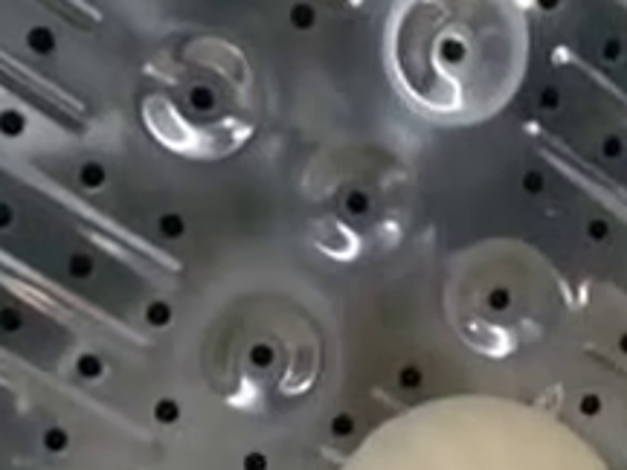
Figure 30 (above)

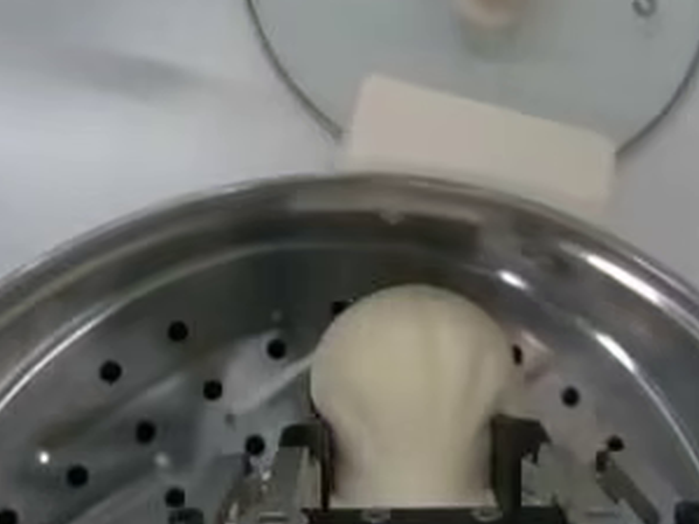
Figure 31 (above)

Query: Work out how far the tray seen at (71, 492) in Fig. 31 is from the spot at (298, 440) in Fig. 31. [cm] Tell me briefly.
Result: About 9.7 cm apart.
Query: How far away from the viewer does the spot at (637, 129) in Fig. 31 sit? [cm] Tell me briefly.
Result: 43.3 cm, roughly.
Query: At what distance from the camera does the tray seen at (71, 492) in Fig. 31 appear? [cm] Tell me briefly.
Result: About 26.2 cm.
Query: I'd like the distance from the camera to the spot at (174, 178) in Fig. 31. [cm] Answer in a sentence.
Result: That's 41.1 cm.
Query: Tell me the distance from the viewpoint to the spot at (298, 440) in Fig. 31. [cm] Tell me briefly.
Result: About 21.4 cm from the camera.
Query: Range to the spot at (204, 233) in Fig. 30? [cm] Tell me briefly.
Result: Estimated at 27.6 cm.
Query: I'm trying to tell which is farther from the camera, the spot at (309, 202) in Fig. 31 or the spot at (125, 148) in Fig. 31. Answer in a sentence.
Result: I'd go with the spot at (125, 148) in Fig. 31.
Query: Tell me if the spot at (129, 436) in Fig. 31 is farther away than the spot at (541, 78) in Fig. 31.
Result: no
